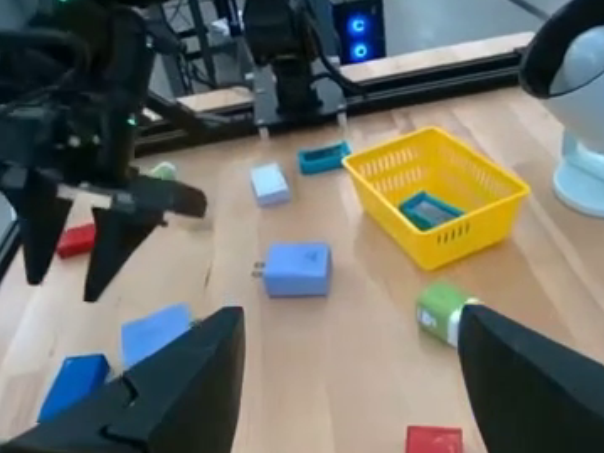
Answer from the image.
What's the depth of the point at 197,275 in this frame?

53.6cm.

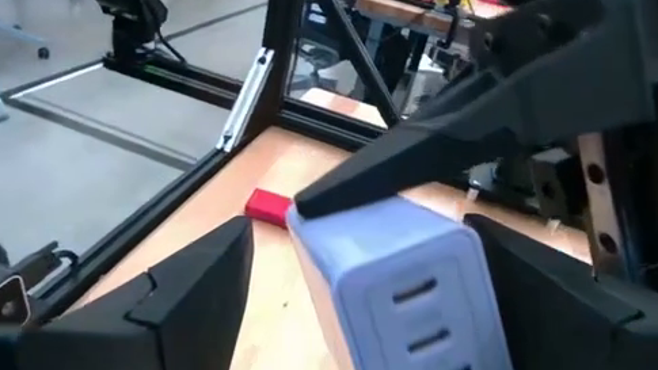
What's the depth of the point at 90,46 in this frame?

282.2cm.

